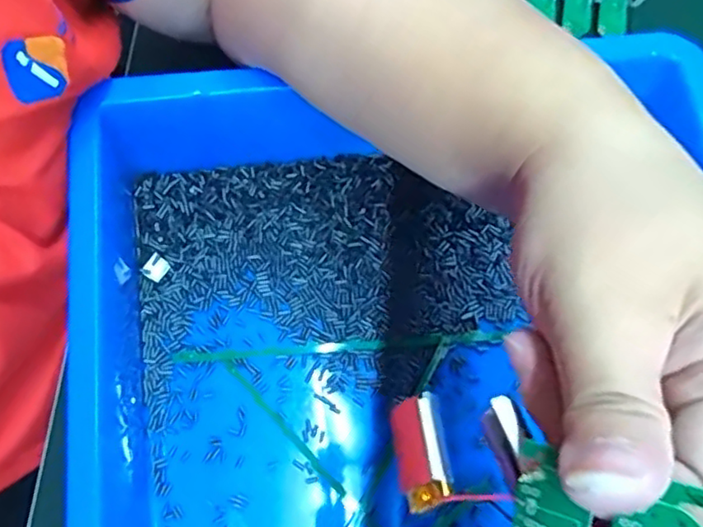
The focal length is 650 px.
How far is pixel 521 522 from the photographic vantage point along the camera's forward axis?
0.159 meters

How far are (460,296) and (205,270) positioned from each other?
0.134 metres

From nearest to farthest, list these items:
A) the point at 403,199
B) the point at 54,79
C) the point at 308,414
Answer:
1. the point at 54,79
2. the point at 308,414
3. the point at 403,199

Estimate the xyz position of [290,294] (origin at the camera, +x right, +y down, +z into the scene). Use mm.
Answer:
(-32, 16, 339)

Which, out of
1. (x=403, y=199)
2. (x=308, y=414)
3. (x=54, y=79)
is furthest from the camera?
(x=403, y=199)

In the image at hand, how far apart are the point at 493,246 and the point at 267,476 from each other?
0.551 ft

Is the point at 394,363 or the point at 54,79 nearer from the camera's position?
the point at 54,79

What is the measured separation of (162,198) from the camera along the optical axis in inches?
13.40

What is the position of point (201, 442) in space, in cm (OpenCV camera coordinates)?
(-7.4, 8.8, 31.0)

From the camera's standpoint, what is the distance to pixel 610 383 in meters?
0.148

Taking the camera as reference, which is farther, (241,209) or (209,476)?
(241,209)

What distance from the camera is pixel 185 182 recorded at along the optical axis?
1.130 ft

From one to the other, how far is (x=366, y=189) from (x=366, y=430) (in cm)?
12.7

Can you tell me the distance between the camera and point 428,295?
1.144 ft

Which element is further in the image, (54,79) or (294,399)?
(294,399)

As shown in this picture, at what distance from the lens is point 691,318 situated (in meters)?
0.155

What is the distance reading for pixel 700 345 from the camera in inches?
6.03

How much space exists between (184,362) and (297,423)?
6.5 cm

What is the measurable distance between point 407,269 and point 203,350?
115 mm

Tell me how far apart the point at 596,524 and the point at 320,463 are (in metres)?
0.181

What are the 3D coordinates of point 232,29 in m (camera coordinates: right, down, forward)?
(-0.054, -0.106, 0.291)

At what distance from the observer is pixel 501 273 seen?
1.172 feet

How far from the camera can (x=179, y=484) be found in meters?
0.303
